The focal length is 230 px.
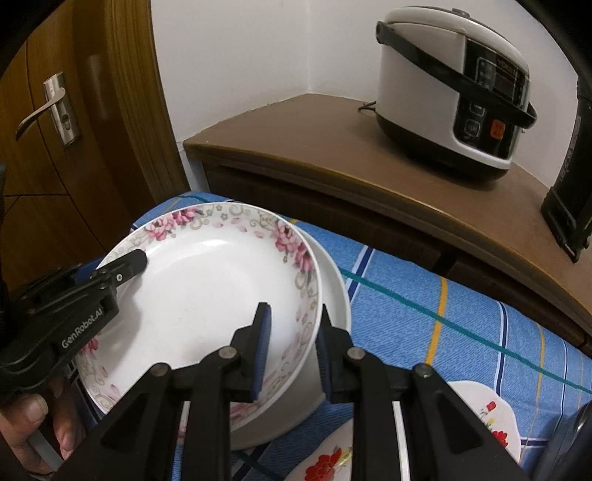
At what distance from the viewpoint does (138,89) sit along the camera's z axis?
173 millimetres

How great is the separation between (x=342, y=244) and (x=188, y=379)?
0.556 ft

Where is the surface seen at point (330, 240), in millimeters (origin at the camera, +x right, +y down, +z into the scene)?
(38, -11, 206)

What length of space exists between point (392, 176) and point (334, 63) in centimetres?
44.1

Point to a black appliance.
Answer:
[570, 207]

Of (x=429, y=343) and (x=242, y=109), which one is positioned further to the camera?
(x=242, y=109)

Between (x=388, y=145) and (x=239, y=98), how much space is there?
0.889ft

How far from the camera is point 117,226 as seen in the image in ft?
1.35

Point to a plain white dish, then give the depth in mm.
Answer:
(335, 285), 167 mm

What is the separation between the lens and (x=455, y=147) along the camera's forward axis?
0.543 ft

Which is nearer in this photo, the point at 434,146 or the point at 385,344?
the point at 385,344

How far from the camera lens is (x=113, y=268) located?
12.5cm

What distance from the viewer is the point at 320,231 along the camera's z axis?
217mm

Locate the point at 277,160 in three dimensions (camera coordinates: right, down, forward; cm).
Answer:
(-1.3, -9.9, 22.7)

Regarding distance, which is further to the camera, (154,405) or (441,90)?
(441,90)

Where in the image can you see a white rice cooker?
(451, 89)

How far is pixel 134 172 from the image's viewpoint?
0.26 metres

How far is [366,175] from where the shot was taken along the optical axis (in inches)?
7.82

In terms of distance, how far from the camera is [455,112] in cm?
14.3

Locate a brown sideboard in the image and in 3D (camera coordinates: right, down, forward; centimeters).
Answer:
[303,148], at (1.7, -11.9, 23.9)

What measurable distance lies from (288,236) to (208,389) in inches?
4.32
